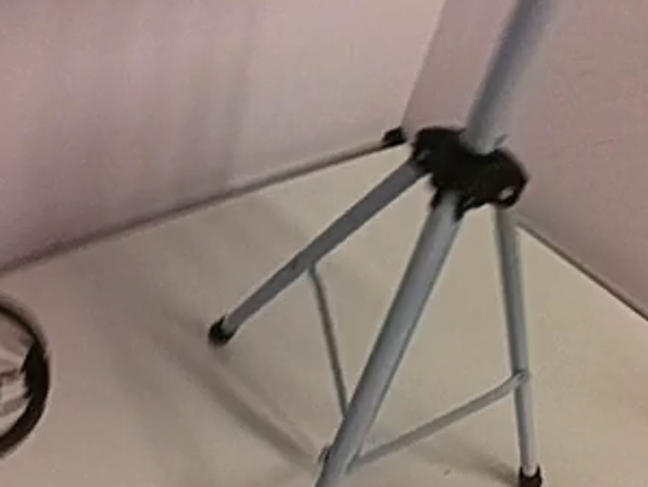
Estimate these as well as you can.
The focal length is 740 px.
[request] Please tell me the depth of pixel (441,330) as seen from the camera. Give it in cm. Format: JSON
[reply] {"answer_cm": 72.9}
[request] Tell me the distance from the camera to pixel (29,3). Give it in cm. Format: JSON
[reply] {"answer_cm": 52.3}
[request] please estimate depth for pixel (193,22)
Give it in cm. Format: JSON
[reply] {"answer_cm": 66.5}
[request] Is the camera more than 40 centimeters away from pixel (302,122)? Format: JSON
[reply] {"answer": true}
[request] Compute the depth of pixel (198,206) in camera coordinates. Give it in cm. Format: JSON
[reply] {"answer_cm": 81.6}
[request] Give me the direct distance from pixel (280,410) to pixel (29,3). Give it in cm. Format: JSON
[reply] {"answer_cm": 38.2}
[request] pixel (380,20) or pixel (280,410) nearer to camera
Format: JSON
[reply] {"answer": "pixel (280,410)"}
[request] Kindly provide the distance between pixel (193,22) and pixel (380,20). Give it in cm. Format: JSON
[reply] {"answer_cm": 29.2}
